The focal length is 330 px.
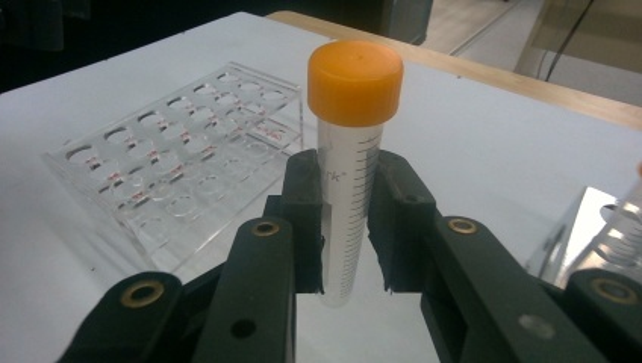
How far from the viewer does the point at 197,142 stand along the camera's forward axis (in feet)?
0.692

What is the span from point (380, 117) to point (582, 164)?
0.321m

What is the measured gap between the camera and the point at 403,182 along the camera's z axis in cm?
8.3

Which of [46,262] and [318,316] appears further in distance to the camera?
[46,262]

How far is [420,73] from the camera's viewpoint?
1.375 feet

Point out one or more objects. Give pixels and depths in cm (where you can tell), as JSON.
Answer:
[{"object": "orange cap", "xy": [355, 86], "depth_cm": 6.1}, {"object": "acrylic rack", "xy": [173, 159]}]

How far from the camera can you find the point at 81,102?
37.1 centimetres

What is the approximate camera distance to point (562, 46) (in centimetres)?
121.4

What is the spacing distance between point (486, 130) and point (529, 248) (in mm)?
143

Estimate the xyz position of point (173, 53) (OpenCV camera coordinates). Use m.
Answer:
(-0.208, -0.180, 0.462)

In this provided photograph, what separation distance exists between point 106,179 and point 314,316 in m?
0.143

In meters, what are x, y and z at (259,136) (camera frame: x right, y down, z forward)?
(-0.051, -0.037, 0.276)

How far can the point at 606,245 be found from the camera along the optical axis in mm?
142

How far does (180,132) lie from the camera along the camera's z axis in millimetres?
218

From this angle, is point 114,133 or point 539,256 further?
point 114,133

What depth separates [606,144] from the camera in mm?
317

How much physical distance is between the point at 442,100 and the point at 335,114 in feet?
1.131
